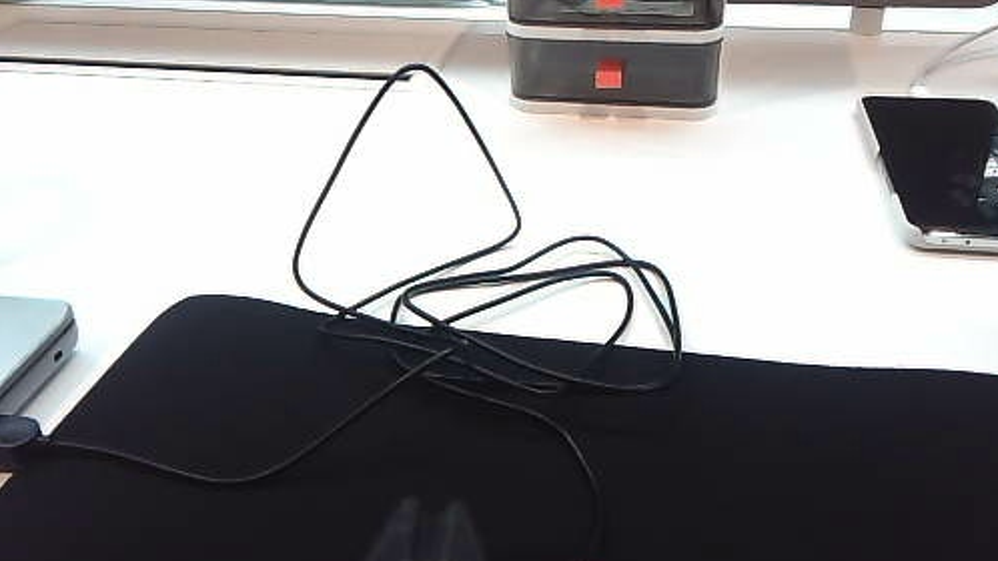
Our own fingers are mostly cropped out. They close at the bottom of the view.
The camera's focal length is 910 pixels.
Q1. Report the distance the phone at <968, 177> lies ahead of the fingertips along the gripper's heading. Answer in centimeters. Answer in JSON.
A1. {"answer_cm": 33.4}

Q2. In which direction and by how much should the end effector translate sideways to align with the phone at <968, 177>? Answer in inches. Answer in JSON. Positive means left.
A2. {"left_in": -8.9}

